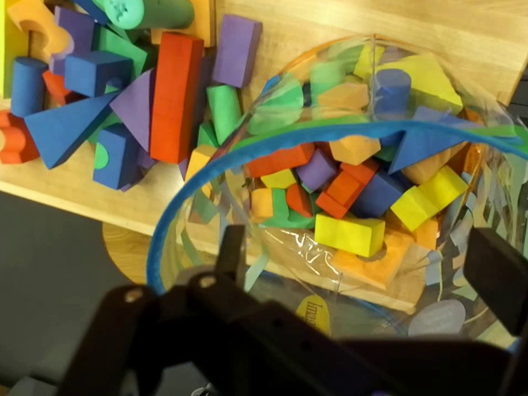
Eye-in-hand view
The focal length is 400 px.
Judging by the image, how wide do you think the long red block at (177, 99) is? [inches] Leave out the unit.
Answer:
1.8
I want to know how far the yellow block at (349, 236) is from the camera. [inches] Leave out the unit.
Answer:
18.8
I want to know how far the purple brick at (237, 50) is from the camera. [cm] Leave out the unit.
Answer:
47.0
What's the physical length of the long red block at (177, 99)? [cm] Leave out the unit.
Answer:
15.0
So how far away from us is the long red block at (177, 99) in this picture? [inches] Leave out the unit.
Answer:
18.3
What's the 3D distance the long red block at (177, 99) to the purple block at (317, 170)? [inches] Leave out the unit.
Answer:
7.1
